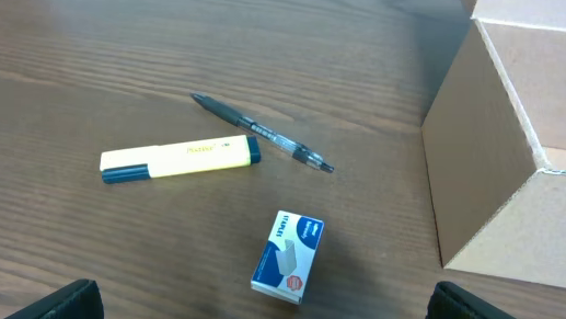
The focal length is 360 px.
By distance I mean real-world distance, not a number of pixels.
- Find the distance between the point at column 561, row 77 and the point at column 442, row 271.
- About 16.5 cm
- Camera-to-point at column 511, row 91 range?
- About 18.9 cm
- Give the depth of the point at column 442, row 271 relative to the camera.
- About 23.0 cm
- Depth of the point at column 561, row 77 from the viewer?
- About 26.6 cm
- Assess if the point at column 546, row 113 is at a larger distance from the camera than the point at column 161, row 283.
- Yes
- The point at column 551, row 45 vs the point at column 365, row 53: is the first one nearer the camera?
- Yes
